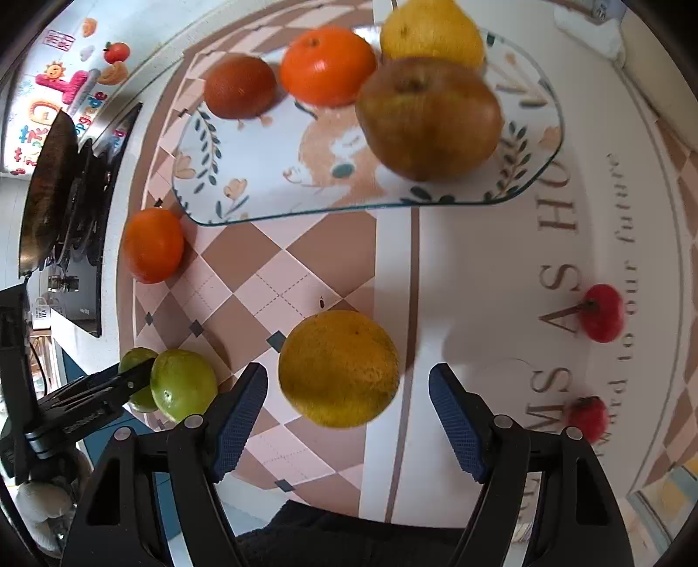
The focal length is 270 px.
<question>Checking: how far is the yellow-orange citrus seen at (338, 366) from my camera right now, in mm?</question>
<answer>100 mm</answer>
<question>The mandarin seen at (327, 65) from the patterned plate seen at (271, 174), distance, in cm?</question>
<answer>8.1 cm</answer>
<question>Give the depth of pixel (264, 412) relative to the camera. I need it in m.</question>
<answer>0.173 m</answer>
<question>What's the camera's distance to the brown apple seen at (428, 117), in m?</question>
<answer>0.080 m</answer>
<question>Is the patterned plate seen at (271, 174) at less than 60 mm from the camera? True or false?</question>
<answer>false</answer>
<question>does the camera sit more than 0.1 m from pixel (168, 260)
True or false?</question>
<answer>true</answer>
